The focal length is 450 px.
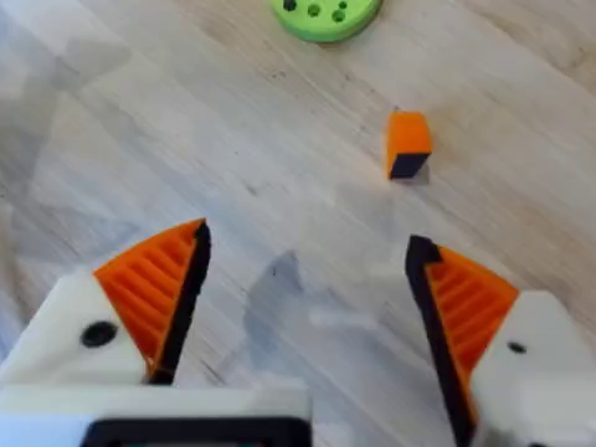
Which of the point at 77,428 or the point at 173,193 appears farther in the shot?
the point at 173,193

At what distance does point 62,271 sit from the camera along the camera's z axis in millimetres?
366

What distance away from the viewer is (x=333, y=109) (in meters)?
0.349

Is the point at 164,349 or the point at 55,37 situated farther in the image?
the point at 55,37

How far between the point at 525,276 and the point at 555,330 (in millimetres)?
179

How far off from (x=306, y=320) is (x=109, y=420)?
0.233 metres

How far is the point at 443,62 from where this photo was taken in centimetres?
34.1

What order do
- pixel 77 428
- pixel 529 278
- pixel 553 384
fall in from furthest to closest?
pixel 529 278
pixel 553 384
pixel 77 428

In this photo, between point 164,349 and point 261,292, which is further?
point 261,292

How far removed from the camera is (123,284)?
170 millimetres

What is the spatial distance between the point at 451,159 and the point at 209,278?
20.4 centimetres

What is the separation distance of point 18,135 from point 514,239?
0.403 m

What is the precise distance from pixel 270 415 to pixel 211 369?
0.248m

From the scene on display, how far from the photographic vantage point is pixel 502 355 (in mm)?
147

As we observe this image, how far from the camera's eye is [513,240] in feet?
1.067

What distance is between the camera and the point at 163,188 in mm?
361

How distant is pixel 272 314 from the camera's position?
34.3cm

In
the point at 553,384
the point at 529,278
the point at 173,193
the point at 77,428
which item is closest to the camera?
the point at 77,428

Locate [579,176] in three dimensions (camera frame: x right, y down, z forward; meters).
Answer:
(0.202, -0.034, 0.323)

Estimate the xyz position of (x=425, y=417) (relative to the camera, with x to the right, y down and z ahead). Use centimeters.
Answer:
(9.0, 13.8, 32.3)

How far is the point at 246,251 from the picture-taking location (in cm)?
34.9

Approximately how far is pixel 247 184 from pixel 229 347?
4.91 inches

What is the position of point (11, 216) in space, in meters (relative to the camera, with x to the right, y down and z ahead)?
(-0.235, -0.006, 0.376)
